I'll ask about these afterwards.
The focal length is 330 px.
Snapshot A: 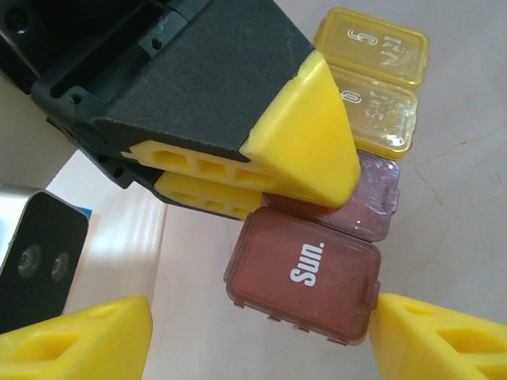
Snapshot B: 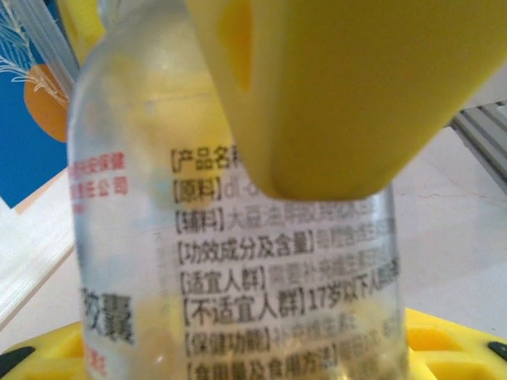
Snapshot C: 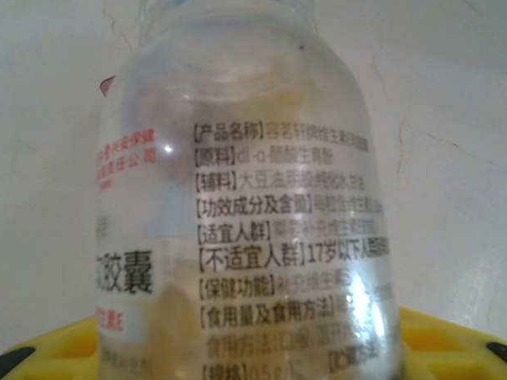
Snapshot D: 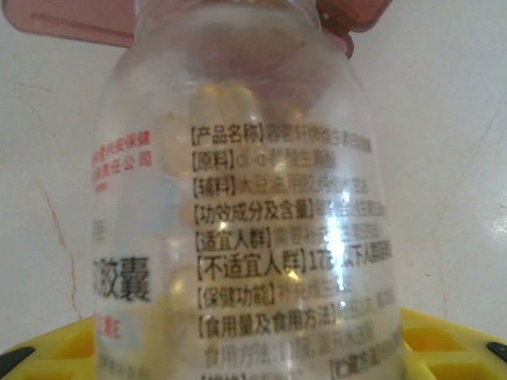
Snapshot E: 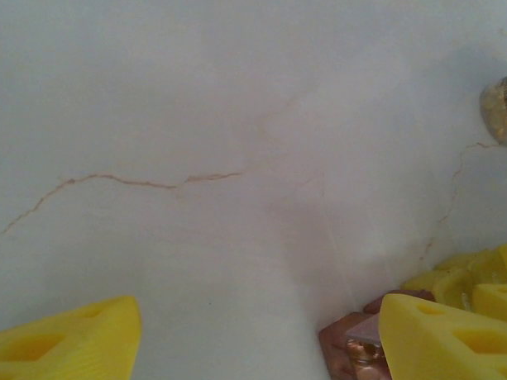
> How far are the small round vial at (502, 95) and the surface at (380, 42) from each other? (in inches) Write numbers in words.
Four inches
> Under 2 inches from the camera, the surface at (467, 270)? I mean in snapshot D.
No
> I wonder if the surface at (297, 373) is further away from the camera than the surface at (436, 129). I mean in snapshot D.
No
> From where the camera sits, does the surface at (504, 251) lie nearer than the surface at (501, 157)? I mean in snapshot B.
Yes
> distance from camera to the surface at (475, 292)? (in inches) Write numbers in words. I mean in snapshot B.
Twelve inches
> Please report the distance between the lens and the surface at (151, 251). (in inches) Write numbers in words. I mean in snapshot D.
Two inches
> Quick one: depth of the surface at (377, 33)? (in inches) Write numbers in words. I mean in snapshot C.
Nine inches
